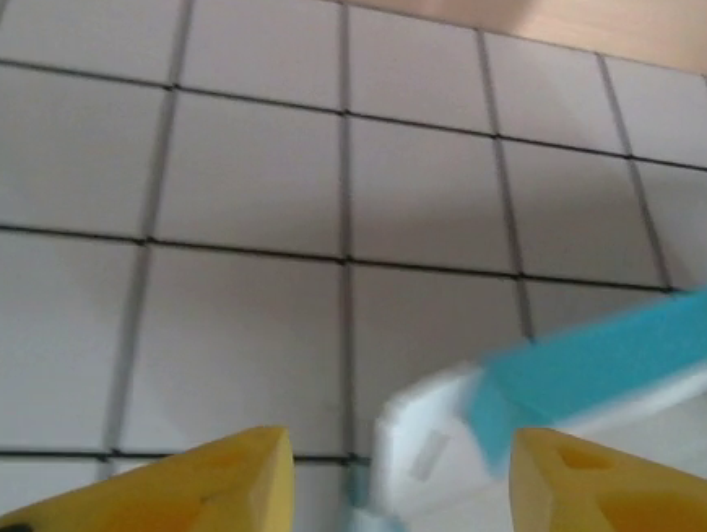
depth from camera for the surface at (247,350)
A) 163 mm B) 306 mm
B
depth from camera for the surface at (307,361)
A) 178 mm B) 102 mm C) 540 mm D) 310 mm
D
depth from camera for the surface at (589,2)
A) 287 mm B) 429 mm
B
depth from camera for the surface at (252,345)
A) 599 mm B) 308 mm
B
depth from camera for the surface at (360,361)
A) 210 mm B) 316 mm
B
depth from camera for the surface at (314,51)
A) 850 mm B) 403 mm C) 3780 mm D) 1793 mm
B
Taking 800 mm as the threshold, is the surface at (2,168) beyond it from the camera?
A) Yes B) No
B
